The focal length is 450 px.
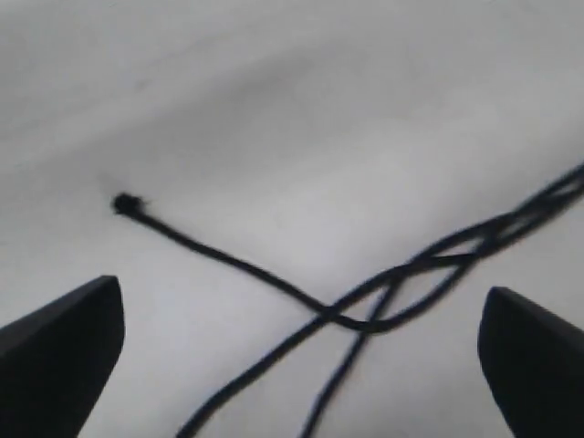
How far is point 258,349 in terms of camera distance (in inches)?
11.39

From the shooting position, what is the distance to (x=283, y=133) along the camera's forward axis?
34.7 cm

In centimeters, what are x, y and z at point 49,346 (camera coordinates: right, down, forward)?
(-4.7, 2.8, 8.8)

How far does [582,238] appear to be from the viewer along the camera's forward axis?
1.042ft

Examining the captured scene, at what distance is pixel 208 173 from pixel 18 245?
0.455ft

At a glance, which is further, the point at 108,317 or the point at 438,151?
the point at 438,151

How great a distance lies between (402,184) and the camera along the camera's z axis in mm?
333

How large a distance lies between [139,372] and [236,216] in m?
0.12

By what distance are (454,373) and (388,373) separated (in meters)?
0.04

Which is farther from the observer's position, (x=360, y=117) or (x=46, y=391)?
(x=360, y=117)

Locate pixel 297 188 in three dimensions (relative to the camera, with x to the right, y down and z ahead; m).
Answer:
(0.004, -0.009, 0.331)

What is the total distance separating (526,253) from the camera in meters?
0.31

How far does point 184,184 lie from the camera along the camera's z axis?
33.2 cm

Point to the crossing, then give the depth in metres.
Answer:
(365,321), 0.294 metres

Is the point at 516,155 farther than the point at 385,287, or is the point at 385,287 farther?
the point at 516,155

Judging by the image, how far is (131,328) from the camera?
29.4 cm

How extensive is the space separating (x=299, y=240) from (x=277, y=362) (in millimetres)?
82

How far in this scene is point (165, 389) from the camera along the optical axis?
11.05 inches
